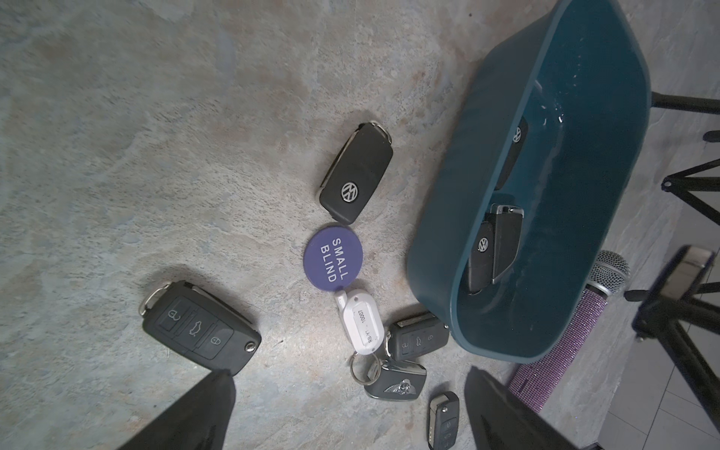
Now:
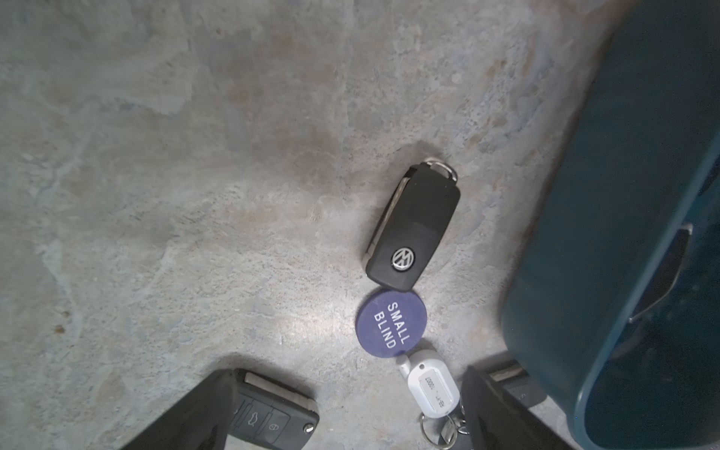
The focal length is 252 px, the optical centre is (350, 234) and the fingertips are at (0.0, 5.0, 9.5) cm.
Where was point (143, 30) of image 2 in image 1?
out of view
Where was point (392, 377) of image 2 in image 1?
[329, 314]
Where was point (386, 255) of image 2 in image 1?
[337, 185]
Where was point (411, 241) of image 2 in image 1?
[356, 178]
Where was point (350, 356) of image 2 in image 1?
[295, 287]
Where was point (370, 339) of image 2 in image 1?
[315, 270]
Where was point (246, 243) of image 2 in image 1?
[216, 154]
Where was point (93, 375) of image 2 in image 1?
[3, 264]
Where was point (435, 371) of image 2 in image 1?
[366, 305]
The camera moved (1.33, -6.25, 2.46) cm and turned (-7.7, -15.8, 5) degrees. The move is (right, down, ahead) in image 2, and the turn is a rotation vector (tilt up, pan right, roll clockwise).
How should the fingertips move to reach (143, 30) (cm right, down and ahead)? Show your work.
Match in image 1: out of view, so can't triangulate
Estimated depth ≈ 9.8 cm
Right of the camera ≈ -8.1 cm
Down from the camera ≈ -7.5 cm
Offset = (right, down, depth) - fingertips = (-8.1, -7.5, 9.8) - (0.0, 5.0, 9.5) = (-8.1, -12.5, 0.3) cm
Would closing now pinch that exact spot? no
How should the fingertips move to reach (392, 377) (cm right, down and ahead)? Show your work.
Match in image 1: (329, 314)
Lens distortion: small
With the camera's turn undone = (329, 314) rotated by (7.7, 15.8, -5) degrees = (404, 277)
Shift in y = 277 - 377 = -100 px
Pixels from centre = 277 - 234 = 43 px
Depth = (focal length * move down - pixels from centre * move ahead) / shift = (252 * (-6.25) - 43 * 2.46) / (-100) = (-1575 - 105.78) / (-100) = -1680.78 / (-100) = 16.8 cm
Right of the camera ≈ 2.8 cm
Down from the camera ≈ 8.8 cm
Offset = (right, down, depth) - fingertips = (2.8, 8.8, 16.8) - (0.0, 5.0, 9.5) = (2.8, 3.8, 7.3) cm
Would closing now pinch that exact spot? no
